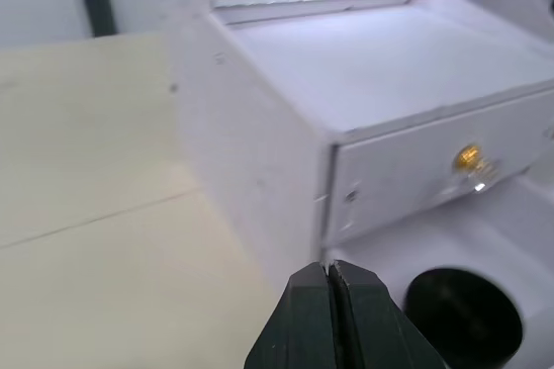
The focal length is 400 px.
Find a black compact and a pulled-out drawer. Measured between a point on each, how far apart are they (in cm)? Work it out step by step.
Black compact: pixel (463, 313), depth ≈ 17.9 cm
Pulled-out drawer: pixel (510, 235), depth ≈ 25.9 cm
Difference across the image ≈ 7.4 cm
Depth difference = 25.9 − 17.9 = 8.0 cm
Distance = √(difference across the image² + depth difference²) = √(7.4² + 8.0²) = 10.9 cm
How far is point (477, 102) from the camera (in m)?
0.170
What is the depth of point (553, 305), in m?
0.233
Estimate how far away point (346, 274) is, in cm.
8.2
